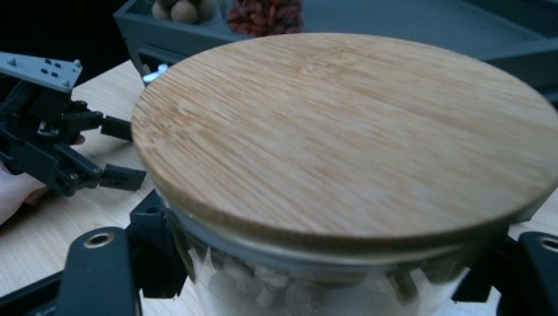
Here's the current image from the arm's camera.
(1) Estimate the distance between the camera and point (29, 186). Report lengths in metres. Return JSON.
Solution: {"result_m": 0.260}
(2) As seen in the photo, which lies farther from the camera: point (244, 19) or point (107, 98)? Return JSON.
Solution: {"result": "point (107, 98)"}
(3) Depth to point (28, 150), please. Report lengths in metres. Return JSON.
Solution: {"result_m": 0.240}
(4) Has point (107, 150) got more than 0.2 metres of space between it and the camera? Return JSON.
Solution: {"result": true}
(5) How far away does point (98, 103) sit from the point where this was shot? Report lengths in metres. Return JSON.
Solution: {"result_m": 0.449}
(6) What's the distance from my viewpoint to point (366, 245)? Report lengths in metres. Return JSON.
Solution: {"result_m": 0.046}
